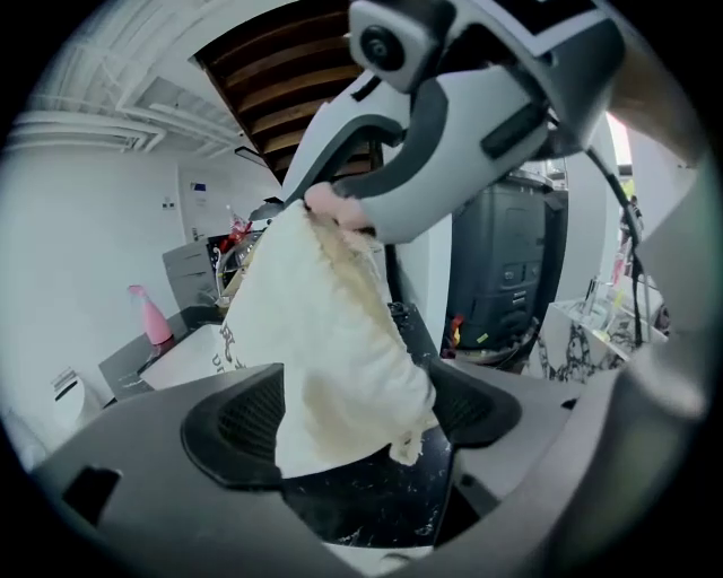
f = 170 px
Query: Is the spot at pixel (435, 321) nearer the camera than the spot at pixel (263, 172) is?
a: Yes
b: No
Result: a
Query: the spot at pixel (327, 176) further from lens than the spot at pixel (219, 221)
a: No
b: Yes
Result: a
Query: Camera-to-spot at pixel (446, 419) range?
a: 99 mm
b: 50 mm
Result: b
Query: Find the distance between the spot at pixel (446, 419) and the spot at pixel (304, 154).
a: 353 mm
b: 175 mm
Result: b
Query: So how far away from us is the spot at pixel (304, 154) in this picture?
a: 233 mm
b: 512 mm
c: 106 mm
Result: c
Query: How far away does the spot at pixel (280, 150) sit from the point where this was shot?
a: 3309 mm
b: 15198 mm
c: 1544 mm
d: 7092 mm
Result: c
